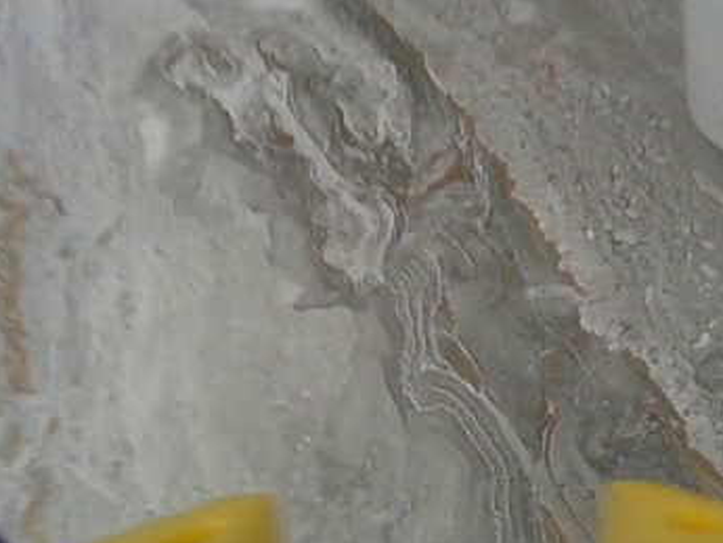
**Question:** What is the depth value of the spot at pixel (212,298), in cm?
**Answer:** ~21.1 centimeters

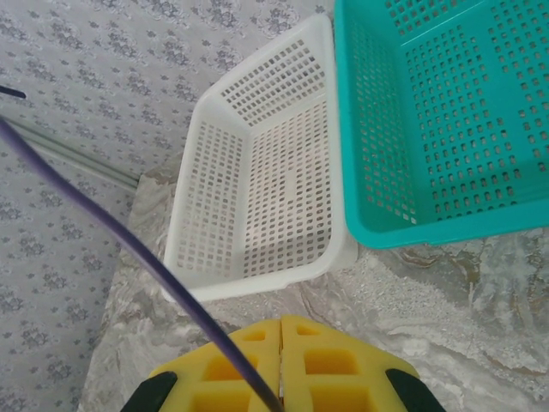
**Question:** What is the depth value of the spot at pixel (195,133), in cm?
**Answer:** ~53.0 centimeters

